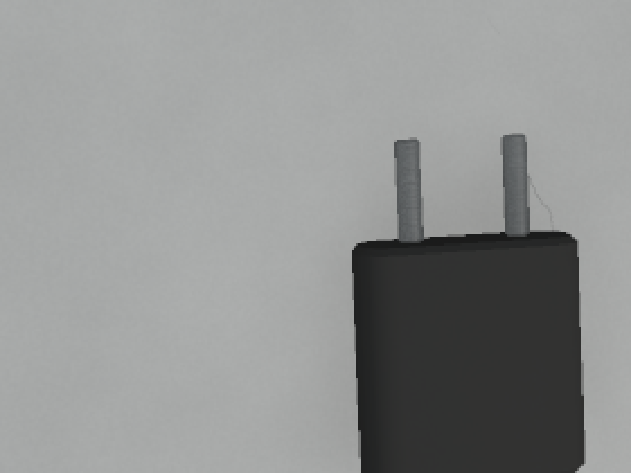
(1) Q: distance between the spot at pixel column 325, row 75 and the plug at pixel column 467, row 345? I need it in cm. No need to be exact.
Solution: 5 centimeters
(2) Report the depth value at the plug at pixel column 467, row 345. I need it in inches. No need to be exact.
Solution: 9 inches
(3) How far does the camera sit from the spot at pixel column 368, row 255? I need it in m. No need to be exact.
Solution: 0.21 meters
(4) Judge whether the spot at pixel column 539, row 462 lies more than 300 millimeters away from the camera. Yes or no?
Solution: no
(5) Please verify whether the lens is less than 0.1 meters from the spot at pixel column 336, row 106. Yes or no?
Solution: no
